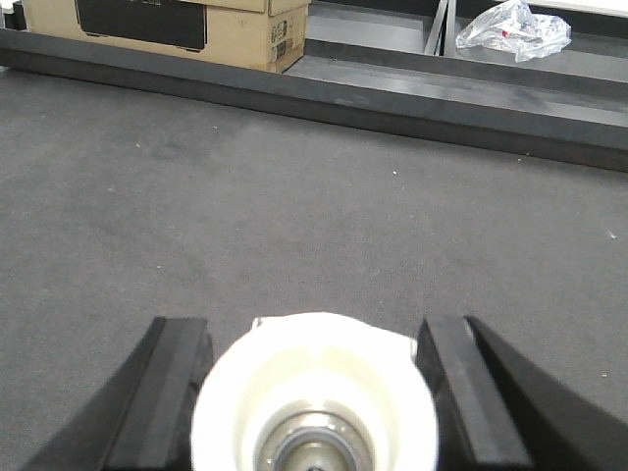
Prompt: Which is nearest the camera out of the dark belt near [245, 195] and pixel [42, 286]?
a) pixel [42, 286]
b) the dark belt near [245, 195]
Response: a

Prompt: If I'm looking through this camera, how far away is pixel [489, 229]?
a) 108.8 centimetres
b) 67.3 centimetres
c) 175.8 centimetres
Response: b

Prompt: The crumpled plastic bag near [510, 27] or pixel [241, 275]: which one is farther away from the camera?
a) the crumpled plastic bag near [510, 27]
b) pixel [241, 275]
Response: a

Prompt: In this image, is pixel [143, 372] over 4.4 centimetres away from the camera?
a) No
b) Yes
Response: b

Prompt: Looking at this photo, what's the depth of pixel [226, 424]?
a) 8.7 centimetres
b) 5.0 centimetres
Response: a

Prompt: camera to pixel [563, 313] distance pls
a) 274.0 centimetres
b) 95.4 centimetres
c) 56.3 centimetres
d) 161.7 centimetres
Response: c

